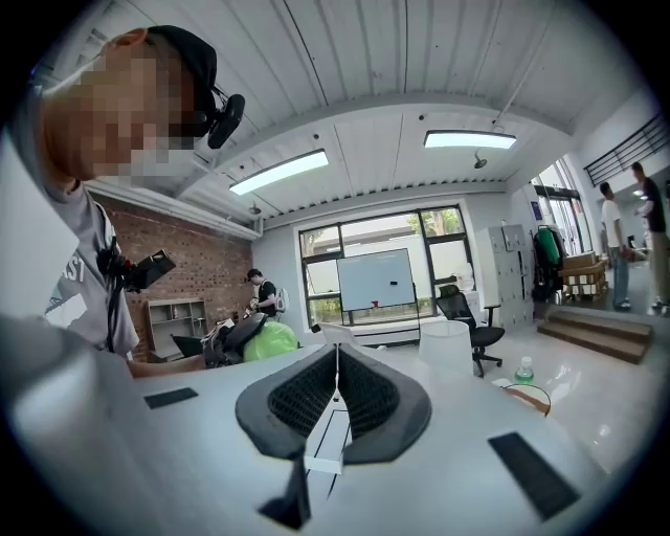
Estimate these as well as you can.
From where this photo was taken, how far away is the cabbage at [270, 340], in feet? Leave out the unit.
0.7
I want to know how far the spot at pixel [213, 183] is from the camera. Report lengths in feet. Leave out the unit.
5.9
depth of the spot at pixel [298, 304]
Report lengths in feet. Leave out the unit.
10.6
